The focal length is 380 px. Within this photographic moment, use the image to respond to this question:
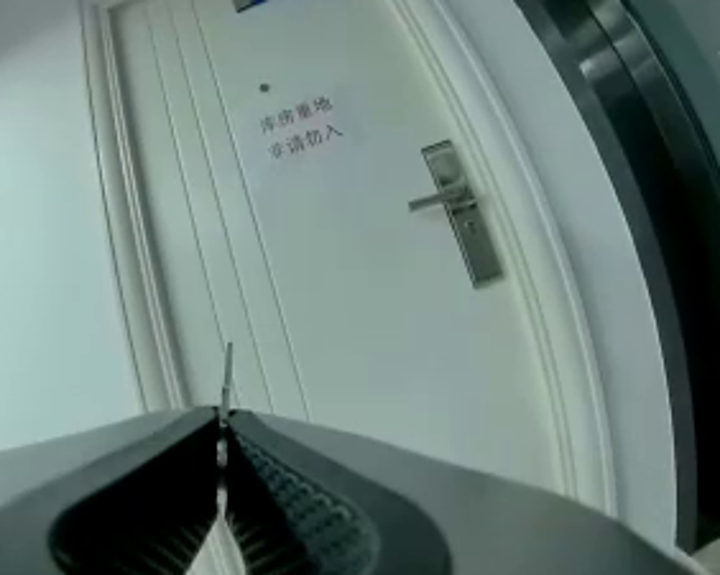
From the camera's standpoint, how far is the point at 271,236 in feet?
2.980

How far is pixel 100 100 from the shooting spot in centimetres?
86.7

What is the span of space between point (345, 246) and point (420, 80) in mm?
456

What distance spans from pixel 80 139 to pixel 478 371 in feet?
4.081

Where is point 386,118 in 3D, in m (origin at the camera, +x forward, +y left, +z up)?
(0.902, -0.080, 0.404)

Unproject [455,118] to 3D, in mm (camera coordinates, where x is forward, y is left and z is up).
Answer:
(877, -240, 384)

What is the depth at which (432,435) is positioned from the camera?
0.897 meters

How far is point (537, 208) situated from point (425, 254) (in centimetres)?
26.5

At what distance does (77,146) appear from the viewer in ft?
2.883

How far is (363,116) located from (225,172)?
37.9 centimetres

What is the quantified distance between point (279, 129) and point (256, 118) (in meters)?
0.071

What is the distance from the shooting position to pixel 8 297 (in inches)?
34.92

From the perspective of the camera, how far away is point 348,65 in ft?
2.957

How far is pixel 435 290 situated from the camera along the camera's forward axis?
2.959 ft

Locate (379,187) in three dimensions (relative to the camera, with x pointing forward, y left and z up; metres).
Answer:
(0.904, -0.050, 0.231)

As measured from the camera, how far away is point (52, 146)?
2.891 feet

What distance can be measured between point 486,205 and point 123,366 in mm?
977

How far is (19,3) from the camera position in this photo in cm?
88.9
